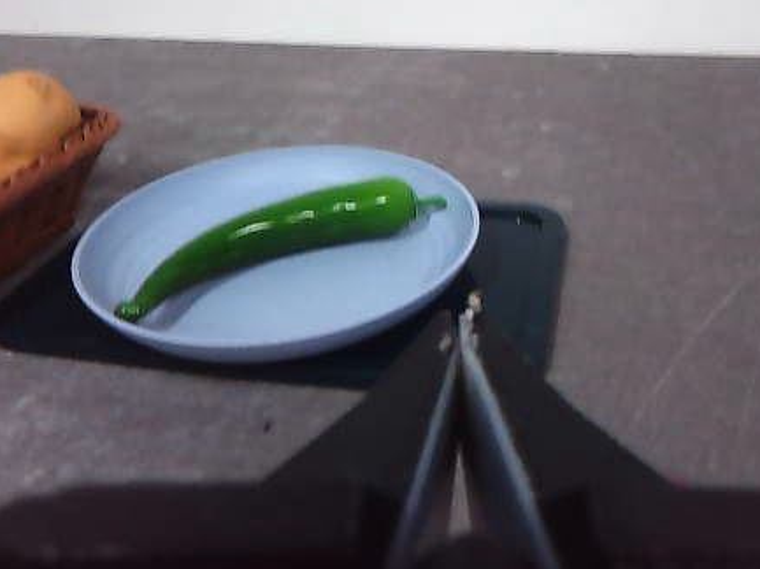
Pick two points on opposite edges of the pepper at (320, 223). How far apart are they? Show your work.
Real span ≈ 14.1 cm
Opposite edges: (147, 280), (415, 192)
Span in the image = √((415 − 147)² + (280 − 192)²) = 282 px
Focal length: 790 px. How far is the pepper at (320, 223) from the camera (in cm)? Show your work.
Distance = focal length × real span / span in the image = 790 × 14.1 / 282 = 39.5 cm
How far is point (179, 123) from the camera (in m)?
0.613
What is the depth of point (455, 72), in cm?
70.3
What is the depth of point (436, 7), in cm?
74.9
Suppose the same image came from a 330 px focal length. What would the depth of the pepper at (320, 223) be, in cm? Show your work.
Distance = focal length × real span / span in the image = 330 × 14.1 / 282 = 16.5 cm
